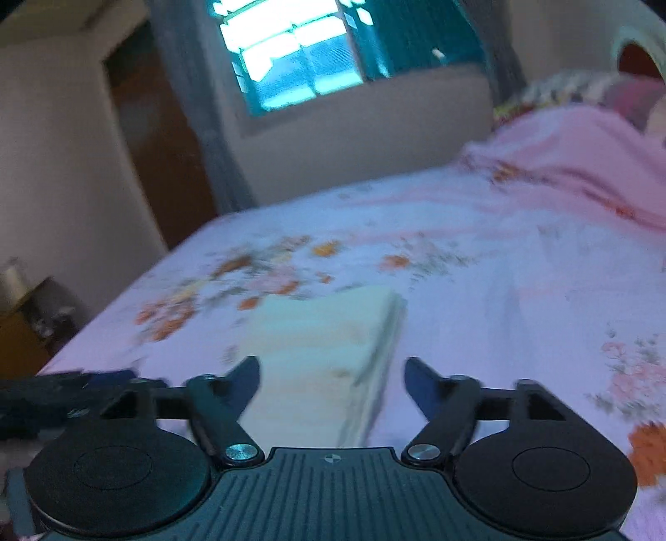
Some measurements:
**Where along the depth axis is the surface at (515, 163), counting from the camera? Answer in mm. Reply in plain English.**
The range from the camera to the surface at (515, 163) is 603 millimeters.

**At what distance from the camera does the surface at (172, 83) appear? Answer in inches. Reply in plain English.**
The distance between the lens and the surface at (172, 83) is 61.8 inches.

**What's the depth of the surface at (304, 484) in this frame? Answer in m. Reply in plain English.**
The camera is separated from the surface at (304, 484) by 0.048 meters.

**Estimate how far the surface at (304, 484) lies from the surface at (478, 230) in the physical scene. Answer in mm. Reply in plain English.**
The surface at (478, 230) and the surface at (304, 484) are 555 millimeters apart.

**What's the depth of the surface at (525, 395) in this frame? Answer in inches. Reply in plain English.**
The estimated depth of the surface at (525, 395) from the camera is 2.9 inches.

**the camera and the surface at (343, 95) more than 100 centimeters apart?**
yes

